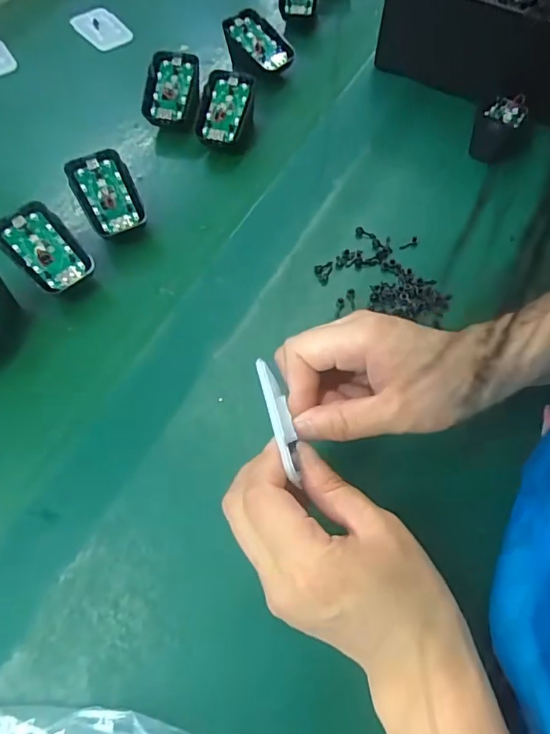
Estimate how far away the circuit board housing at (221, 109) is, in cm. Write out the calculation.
Endpoints: (224, 70), (224, 149)
Actual span: about 7.2 cm
Apparent span = 149 - 70 = 79 px
Focal length: about 490 px
Depth = focal length * actual span / apparent span = 490 * 7.2 / 79 = 44.7 cm
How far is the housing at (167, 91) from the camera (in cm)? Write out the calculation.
Endpoints: (170, 51), (170, 129)
Actual span: about 7.2 cm
Apparent span = 129 - 51 = 78 px
Depth = focal length * actual span / apparent span = 490 * 7.2 / 78 = 45.2 cm
